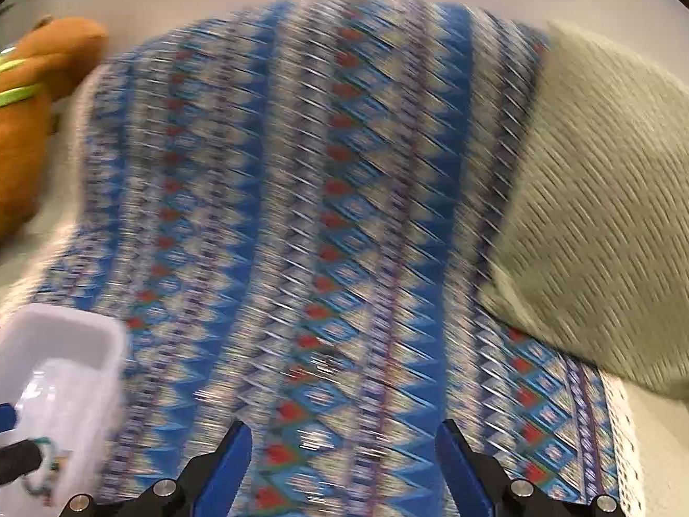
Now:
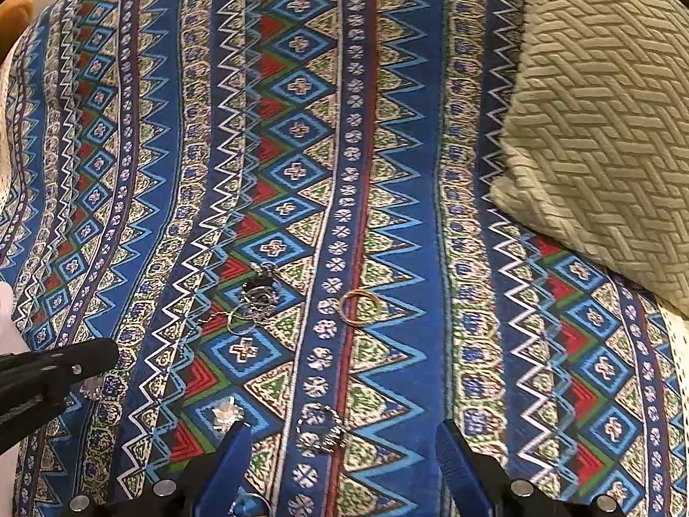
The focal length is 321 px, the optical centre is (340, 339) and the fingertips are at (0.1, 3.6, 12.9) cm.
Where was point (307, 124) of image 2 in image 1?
[358, 238]
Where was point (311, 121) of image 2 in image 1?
[362, 236]
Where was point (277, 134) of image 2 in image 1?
[336, 242]
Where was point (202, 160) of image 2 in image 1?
[277, 251]
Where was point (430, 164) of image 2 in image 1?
[440, 275]
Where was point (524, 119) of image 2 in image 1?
[509, 243]
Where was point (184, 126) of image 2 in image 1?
[262, 220]
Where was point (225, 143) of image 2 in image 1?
[296, 242]
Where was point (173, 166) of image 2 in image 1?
[252, 251]
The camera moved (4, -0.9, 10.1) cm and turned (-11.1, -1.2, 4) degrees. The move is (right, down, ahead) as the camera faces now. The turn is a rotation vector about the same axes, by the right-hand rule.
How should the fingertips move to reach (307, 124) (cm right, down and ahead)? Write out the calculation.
Same point in image 1: (358, 238)
Lens distortion: too large to triangulate
Depth by eye ≈ 19.8 cm
Right of the camera ≈ -2.5 cm
Down from the camera ≈ -15.9 cm
From the fingertips = (right, down, depth) - fingertips = (-2.5, -15.9, 19.8) - (0.1, 3.6, 12.9) = (-2.6, -19.5, 6.9) cm
Between the fingers? no
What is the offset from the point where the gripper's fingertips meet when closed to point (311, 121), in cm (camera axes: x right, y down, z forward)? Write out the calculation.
Same point in image 1: (362, 236)
Lens distortion: too large to triangulate
Depth by eye ≈ 19.7 cm
Right of the camera ≈ -2.1 cm
Down from the camera ≈ -16.1 cm
From the fingertips = (right, down, depth) - fingertips = (-2.1, -16.1, 19.7) - (0.1, 3.6, 12.9) = (-2.2, -19.7, 6.8) cm
Between the fingers? no
